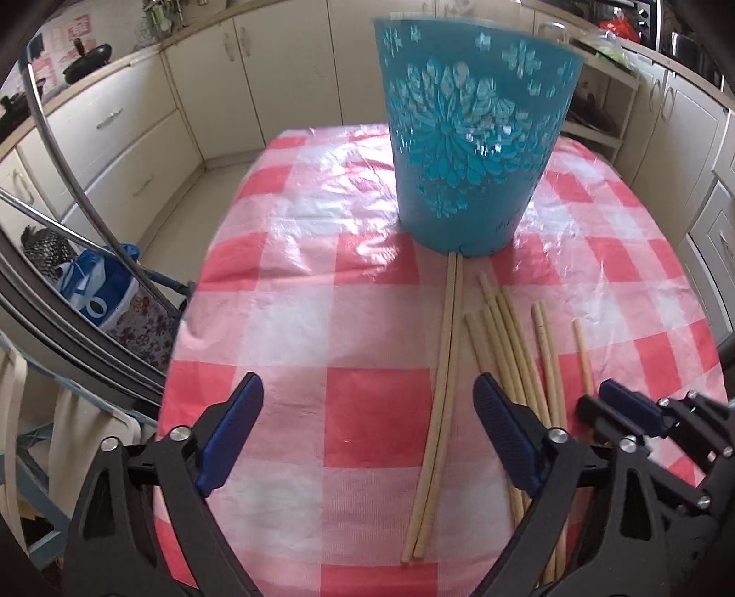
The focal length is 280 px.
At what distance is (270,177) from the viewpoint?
267 millimetres

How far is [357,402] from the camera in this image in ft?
0.470

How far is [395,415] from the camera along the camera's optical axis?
138 mm

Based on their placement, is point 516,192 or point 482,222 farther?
point 482,222

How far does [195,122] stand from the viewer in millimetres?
958

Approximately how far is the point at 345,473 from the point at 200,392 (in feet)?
0.327

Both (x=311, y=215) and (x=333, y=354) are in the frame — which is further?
(x=311, y=215)

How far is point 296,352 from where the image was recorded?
0.529 feet

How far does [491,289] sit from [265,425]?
0.544 ft

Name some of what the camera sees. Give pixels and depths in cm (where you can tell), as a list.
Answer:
- blue bag (97, 294)
- teal cut-out flower bucket (473, 152): 12.5 cm
- red-and-white checked tablecloth (322, 285): 18.8 cm

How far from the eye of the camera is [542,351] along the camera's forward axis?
0.151 m

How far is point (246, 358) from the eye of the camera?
16.0 cm

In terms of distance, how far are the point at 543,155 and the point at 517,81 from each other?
0.057 metres

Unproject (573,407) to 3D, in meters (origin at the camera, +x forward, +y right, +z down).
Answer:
(0.127, 0.126, 0.066)

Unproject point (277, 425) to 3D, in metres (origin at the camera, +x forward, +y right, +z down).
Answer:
(0.137, -0.048, 0.068)

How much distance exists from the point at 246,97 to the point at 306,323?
3.974ft

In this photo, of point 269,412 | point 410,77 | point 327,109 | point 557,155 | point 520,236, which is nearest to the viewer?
point 410,77

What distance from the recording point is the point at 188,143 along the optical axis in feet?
3.299
